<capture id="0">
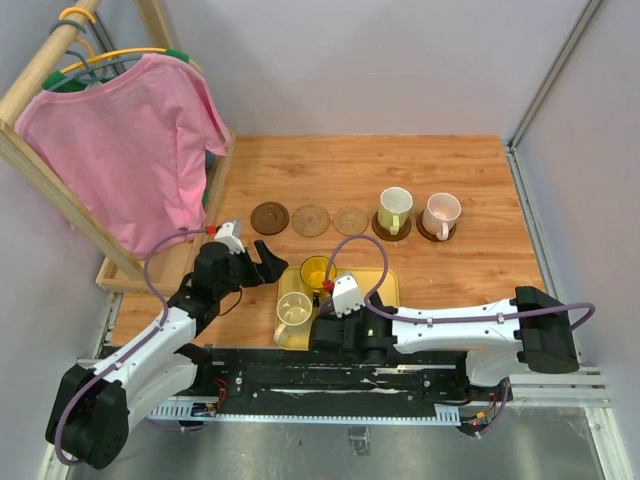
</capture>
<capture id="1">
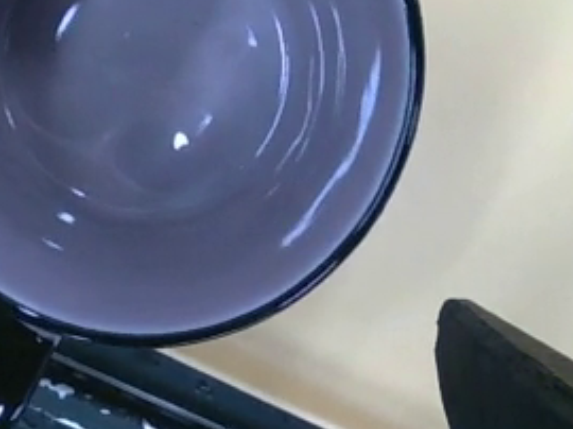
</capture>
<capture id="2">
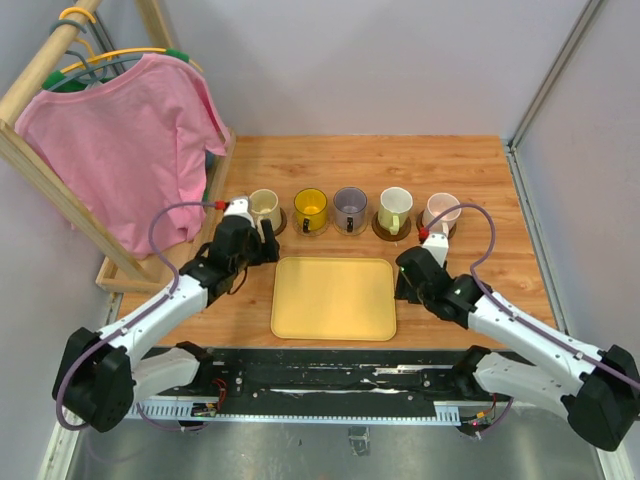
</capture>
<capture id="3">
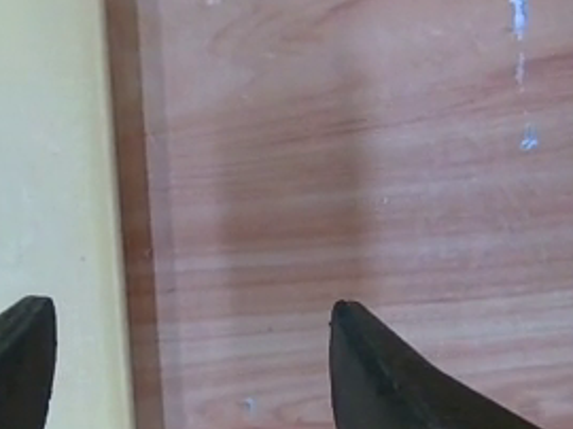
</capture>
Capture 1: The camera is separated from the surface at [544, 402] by 0.105 m.
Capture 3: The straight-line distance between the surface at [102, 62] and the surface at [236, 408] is 0.100 m.
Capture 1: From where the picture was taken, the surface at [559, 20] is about 0.227 m away.
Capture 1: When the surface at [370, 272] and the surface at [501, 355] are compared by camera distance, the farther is the surface at [370, 272].
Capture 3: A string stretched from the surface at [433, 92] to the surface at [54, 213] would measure 0.104 m.
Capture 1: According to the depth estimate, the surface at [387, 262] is 0.233 m from the camera.
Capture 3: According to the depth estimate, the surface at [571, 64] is 0.211 m from the camera.
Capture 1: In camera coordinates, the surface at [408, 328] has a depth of 0.238 m.
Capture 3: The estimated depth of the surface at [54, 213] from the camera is 0.218 m.
